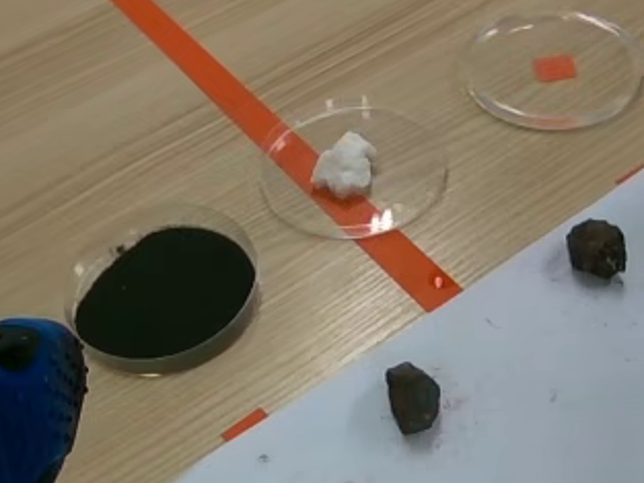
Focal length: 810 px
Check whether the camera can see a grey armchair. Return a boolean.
false
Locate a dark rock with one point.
[414, 395]
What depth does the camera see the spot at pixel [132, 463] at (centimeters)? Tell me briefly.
31.3 cm, roughly.
